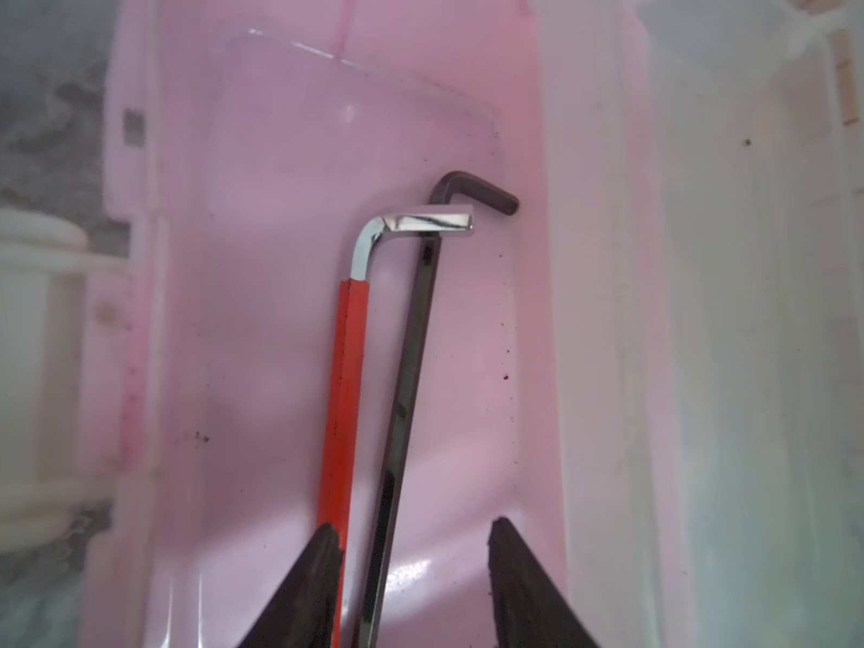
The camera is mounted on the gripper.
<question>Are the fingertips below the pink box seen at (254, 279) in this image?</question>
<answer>yes</answer>
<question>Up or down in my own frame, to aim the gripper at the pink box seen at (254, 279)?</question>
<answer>up</answer>
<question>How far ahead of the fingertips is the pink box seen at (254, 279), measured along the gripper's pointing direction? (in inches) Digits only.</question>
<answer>2.6</answer>
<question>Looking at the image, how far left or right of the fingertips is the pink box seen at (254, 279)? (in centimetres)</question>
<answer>5.7 to the left</answer>
